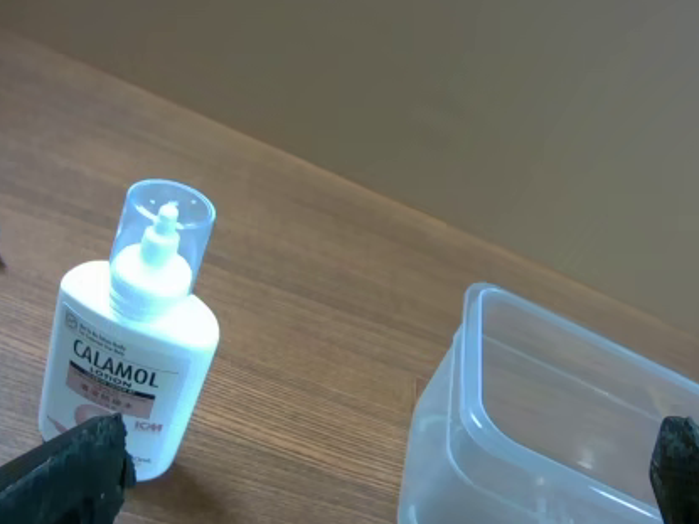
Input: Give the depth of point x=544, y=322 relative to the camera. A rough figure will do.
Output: 33 centimeters
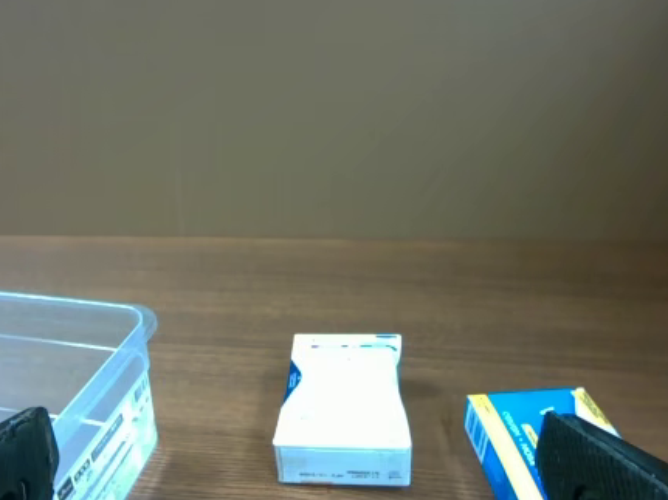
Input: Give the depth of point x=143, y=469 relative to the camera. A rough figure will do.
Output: 31 centimeters
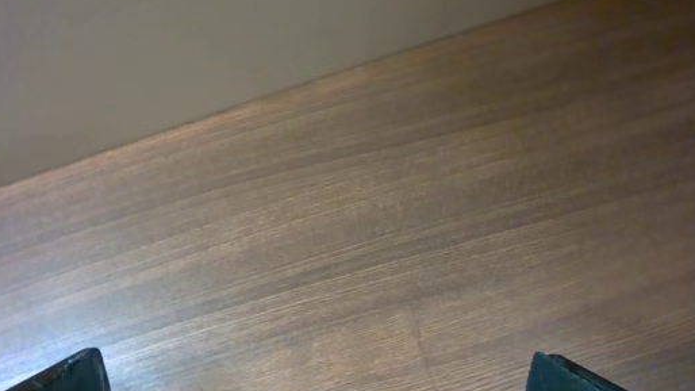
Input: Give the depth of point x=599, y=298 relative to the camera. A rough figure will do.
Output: 39 centimeters
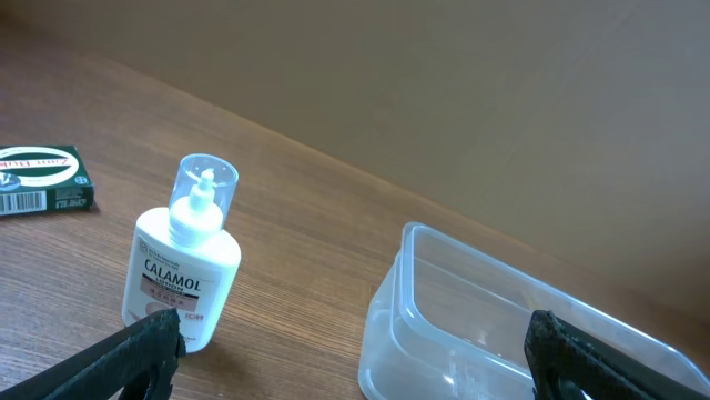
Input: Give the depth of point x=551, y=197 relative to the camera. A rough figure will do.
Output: 65 centimeters
